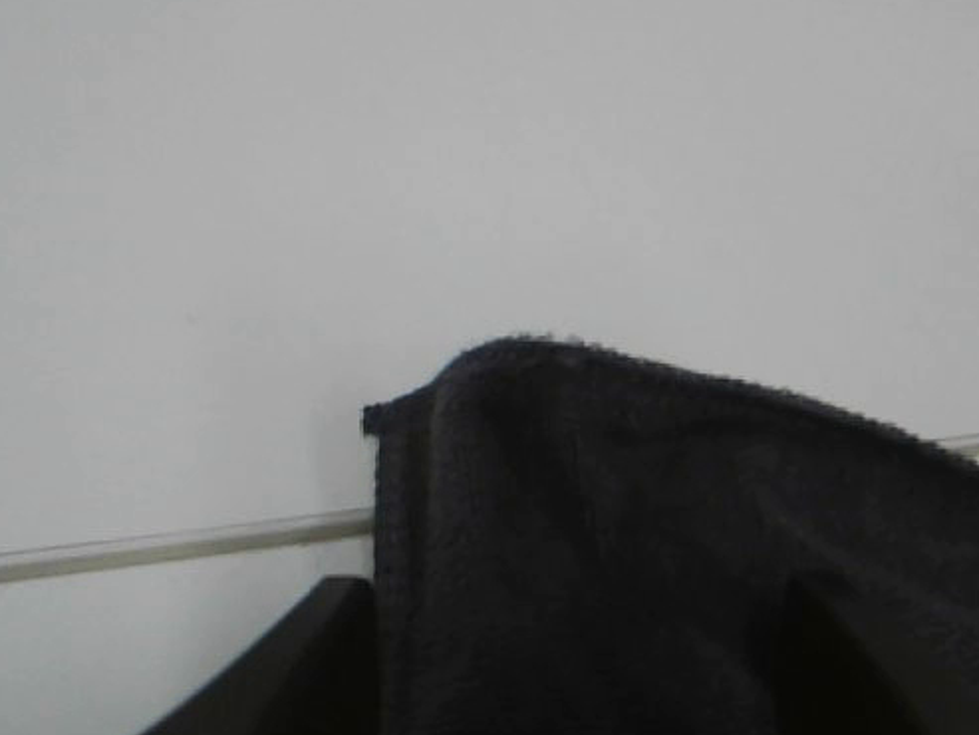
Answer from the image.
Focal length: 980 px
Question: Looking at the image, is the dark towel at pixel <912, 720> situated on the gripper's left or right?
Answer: right

